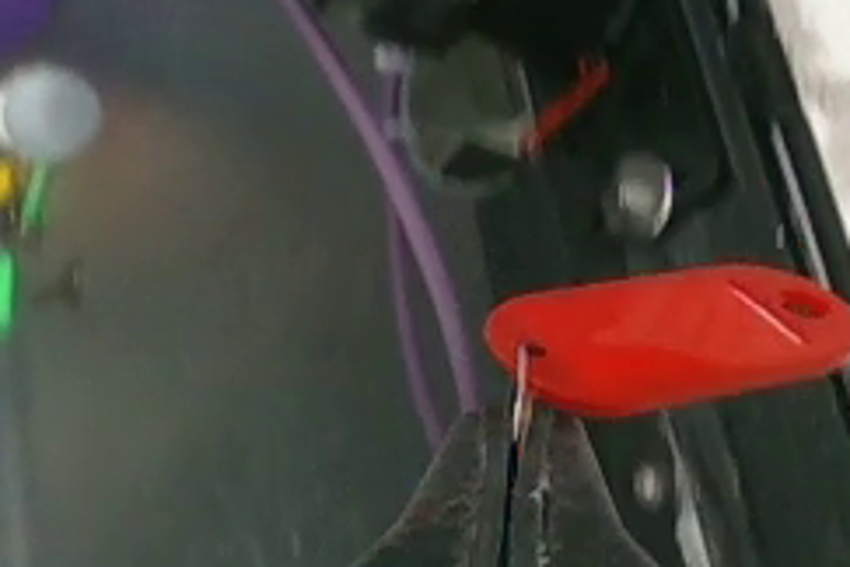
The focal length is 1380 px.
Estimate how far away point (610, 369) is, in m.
0.144
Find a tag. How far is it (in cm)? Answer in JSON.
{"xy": [708, 334], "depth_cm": 15.0}
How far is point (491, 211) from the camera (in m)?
0.541
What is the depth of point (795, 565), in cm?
43.4
